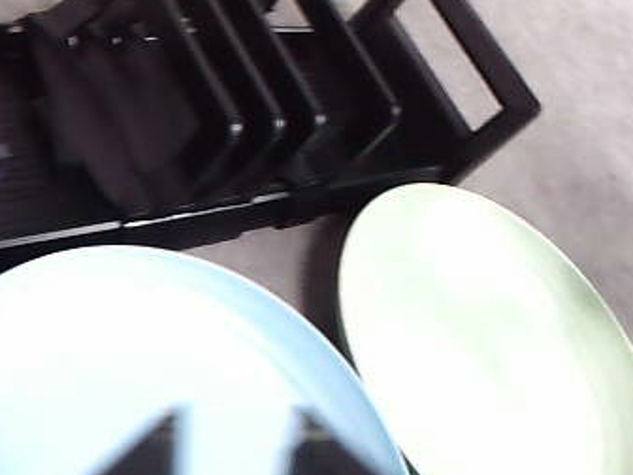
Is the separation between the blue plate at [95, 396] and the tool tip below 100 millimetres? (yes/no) No
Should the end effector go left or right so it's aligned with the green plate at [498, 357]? right
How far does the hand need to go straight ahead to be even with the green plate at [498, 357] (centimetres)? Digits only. 28.5
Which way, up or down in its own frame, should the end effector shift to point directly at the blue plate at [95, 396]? down
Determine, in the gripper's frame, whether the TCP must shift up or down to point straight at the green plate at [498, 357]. down
